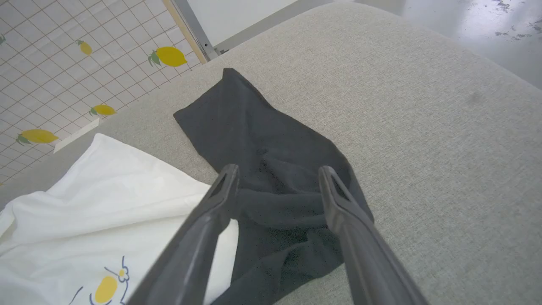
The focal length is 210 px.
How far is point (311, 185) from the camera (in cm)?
18.6
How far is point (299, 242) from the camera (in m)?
0.166
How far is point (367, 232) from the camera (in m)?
0.069
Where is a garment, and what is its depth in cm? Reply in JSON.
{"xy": [241, 134], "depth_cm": 22.3}
